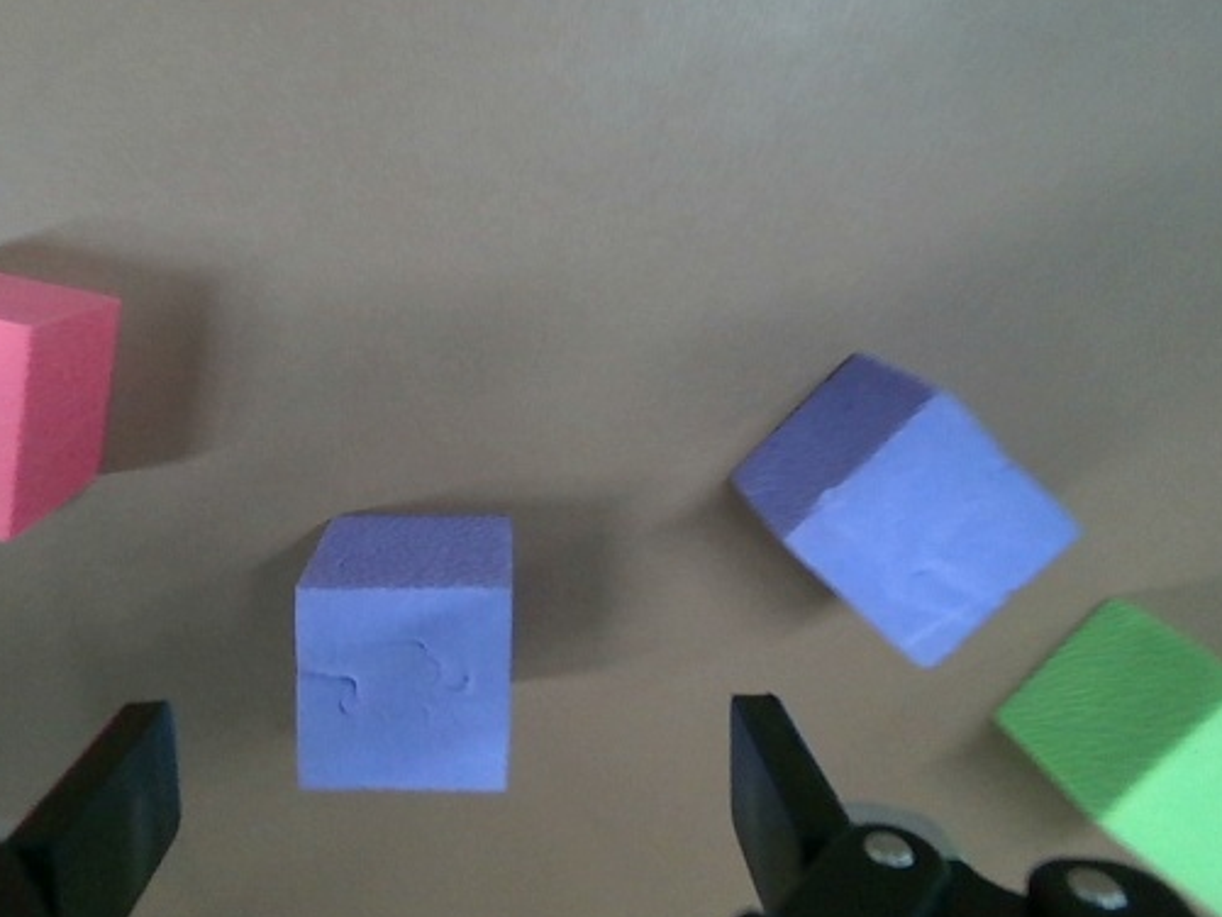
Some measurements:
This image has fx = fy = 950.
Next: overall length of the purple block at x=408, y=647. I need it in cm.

8.2

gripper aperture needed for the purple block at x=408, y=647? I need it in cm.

5.8

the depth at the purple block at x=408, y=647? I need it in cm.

25.4

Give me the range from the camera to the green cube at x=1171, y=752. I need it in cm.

26.7

